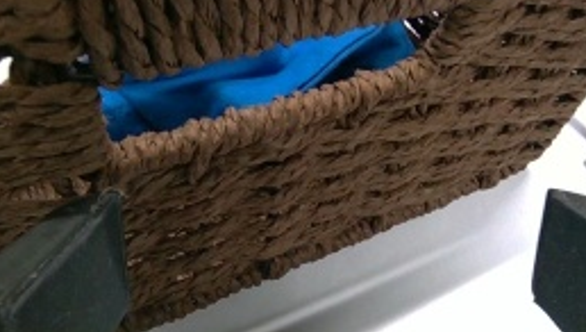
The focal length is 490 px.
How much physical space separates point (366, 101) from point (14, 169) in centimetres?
7.8

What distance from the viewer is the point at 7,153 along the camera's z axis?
81 millimetres

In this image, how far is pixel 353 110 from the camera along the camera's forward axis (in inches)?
4.73

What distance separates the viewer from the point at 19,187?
83mm

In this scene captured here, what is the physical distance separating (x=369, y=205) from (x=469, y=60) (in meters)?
0.05

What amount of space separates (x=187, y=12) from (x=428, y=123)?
0.09m

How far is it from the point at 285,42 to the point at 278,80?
0.250 ft

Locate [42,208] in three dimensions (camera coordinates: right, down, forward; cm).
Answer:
(-4.2, 0.7, 8.1)

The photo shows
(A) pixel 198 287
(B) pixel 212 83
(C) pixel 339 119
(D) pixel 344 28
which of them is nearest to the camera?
(D) pixel 344 28

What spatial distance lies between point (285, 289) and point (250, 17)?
103 millimetres

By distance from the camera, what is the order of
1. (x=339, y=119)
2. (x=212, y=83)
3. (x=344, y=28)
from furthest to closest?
(x=212, y=83)
(x=339, y=119)
(x=344, y=28)

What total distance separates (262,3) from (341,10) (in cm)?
1.6

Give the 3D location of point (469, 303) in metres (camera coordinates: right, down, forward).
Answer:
(0.058, 0.046, 0.163)

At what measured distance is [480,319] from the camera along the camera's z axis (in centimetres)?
16.0

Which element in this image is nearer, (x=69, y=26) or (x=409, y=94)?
(x=69, y=26)

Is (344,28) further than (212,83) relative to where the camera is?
No

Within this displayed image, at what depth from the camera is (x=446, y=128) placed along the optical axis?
0.15 metres

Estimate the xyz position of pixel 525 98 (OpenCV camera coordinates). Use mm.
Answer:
(75, -22, 162)

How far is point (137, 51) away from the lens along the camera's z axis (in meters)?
0.07

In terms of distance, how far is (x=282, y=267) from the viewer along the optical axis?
158mm

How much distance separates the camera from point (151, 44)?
0.07 metres

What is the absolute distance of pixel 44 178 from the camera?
0.08 meters
